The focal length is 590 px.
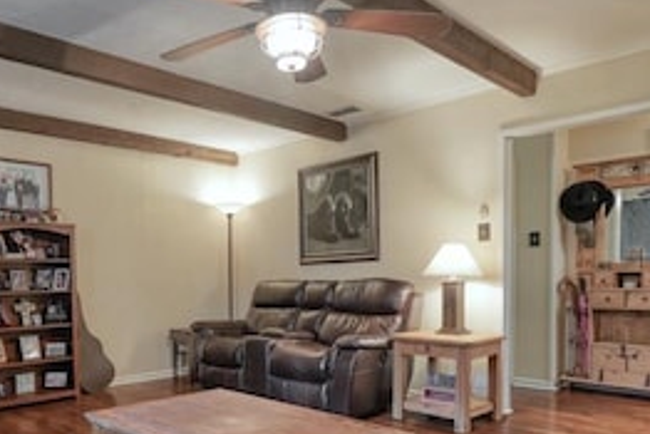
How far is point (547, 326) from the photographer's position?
499cm

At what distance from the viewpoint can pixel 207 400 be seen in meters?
2.34

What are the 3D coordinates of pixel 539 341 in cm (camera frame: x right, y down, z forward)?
(172, 107, 501)

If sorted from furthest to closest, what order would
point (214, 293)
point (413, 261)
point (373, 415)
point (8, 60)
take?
point (214, 293)
point (413, 261)
point (373, 415)
point (8, 60)

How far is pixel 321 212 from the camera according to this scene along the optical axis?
5.51 m

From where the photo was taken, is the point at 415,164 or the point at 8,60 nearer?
the point at 8,60

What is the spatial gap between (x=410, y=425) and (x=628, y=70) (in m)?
2.55

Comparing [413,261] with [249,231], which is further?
[249,231]

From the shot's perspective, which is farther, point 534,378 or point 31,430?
point 534,378

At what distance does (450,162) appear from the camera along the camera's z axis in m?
4.73

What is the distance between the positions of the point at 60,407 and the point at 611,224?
15.3 feet

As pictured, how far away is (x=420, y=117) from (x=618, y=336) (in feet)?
7.79

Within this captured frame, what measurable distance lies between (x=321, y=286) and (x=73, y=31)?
276cm

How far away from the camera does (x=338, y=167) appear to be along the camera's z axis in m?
5.40

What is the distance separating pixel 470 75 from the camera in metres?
4.37

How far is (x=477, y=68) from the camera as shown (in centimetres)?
372

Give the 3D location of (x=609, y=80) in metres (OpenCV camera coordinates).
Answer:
(1.71, -0.79, 4.06)

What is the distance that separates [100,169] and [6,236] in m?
1.05

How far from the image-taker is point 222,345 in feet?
15.3

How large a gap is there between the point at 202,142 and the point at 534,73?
2.97 m

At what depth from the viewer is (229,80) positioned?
419 cm

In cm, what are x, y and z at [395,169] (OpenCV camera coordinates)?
(53, -33, 507)

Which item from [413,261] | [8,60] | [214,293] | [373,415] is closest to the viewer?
[8,60]
